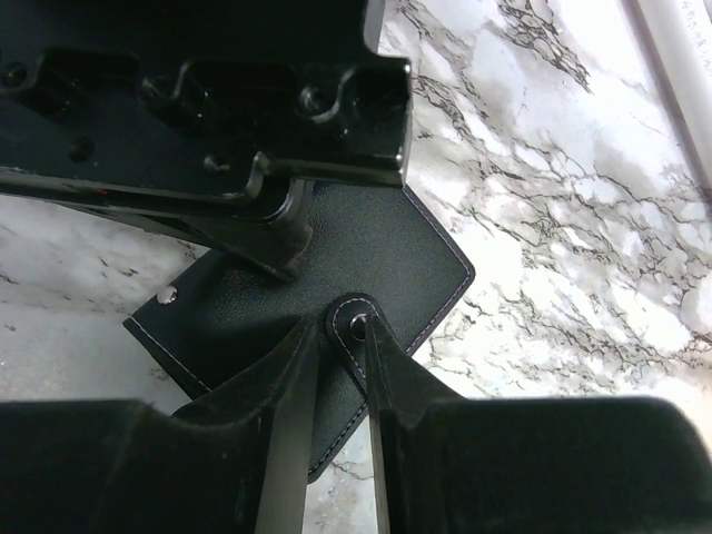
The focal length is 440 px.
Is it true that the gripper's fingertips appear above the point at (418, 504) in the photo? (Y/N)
Y
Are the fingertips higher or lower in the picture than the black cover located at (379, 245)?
lower
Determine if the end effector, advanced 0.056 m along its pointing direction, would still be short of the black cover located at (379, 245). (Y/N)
N
